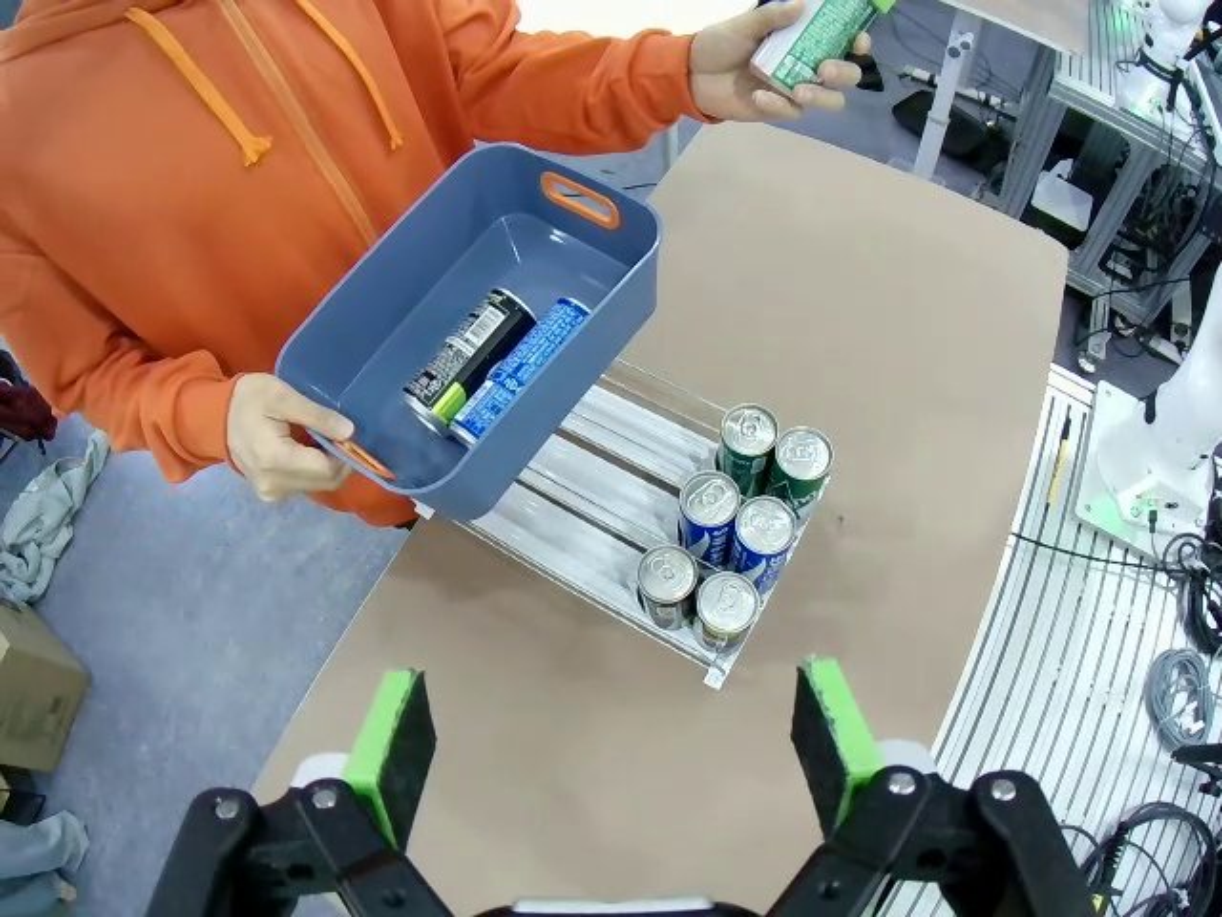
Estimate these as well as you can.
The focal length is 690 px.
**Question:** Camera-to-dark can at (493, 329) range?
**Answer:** about 50.6 cm

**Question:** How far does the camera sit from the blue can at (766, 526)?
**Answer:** about 56.1 cm

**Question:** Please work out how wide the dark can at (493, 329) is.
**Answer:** about 4.3 cm

